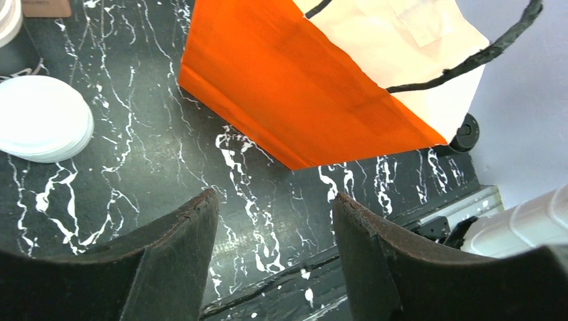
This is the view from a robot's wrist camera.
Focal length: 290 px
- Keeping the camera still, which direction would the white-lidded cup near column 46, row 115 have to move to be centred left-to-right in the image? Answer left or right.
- Right.
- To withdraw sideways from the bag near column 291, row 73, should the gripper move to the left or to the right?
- Left.
